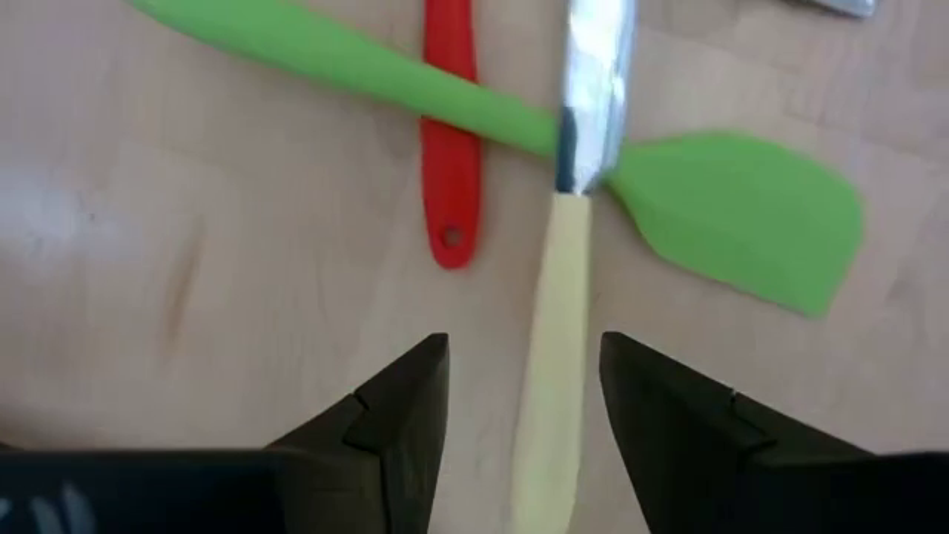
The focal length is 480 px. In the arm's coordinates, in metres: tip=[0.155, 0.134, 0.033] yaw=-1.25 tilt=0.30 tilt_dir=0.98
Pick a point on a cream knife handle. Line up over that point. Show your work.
Cream knife handle: at (552, 393)
Going straight down, the gripper lands at: (537, 313)
Error right in the image: about 0.005 m
Error up in the image: about -0.026 m
Image right, in the arm's axes = (cos(yaw), sin(yaw)) = (cos(-1.25), sin(-1.25)) = (0.315, -0.949)
Image up, in the arm's axes = (-sin(yaw), cos(yaw)) = (0.949, 0.315)
Move = error right * image right + error up * image up = 0.005 * (0.315, -0.949) + (-0.026) * (0.949, 0.315) = (-0.023, -0.013) m
New position = tip + move = (0.155, 0.134) + (-0.023, -0.013) = (0.132, 0.121) m
Length of the move = sqrt((-0.023)^2 + (-0.013)^2) = 0.026 m
Already lined up (within 0.02 m)? 0.026 >= 0.02, so no
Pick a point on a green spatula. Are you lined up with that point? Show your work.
Green spatula: at (749, 215)
Going straight down, the gripper lands at: (537, 313)
Error right in the image: about 0.061 m
Error up in the image: about 0.031 m
Image right, in the arm's axes = (cos(yaw), sin(yaw)) = (cos(-1.25), sin(-1.25)) = (0.315, -0.949)
Image up, in the arm's axes = (-sin(yaw), cos(yaw)) = (0.949, 0.315)
Move = error right * image right + error up * image up = 0.061 * (0.315, -0.949) + 0.031 * (0.949, 0.315) = (0.049, -0.048) m
New position = tip + move = (0.155, 0.134) + (0.049, -0.048) = (0.204, 0.086) m
Length of the move = sqrt(0.049^2 + (-0.048)^2) = 0.069 m
Lined up (within 0.02 m)? 0.069 >= 0.02, so no
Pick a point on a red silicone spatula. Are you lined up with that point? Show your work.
Red silicone spatula: at (450, 146)
Going straight down, the gripper lands at: (537, 313)
Error right in the image: about -0.025 m
Error up in the image: about 0.051 m
Image right, in the arm's axes = (cos(yaw), sin(yaw)) = (cos(-1.25), sin(-1.25)) = (0.315, -0.949)
Image up, in the arm's axes = (-sin(yaw), cos(yaw)) = (0.949, 0.315)
Move = error right * image right + error up * image up = -0.025 * (0.315, -0.949) + 0.051 * (0.949, 0.315) = (0.041, 0.040) m
New position = tip + move = (0.155, 0.134) + (0.041, 0.040) = (0.196, 0.174) m
Length of the move = sqrt(0.041^2 + 0.040^2) = 0.057 m
Lined up (within 0.02 m)? 0.057 >= 0.02, so no
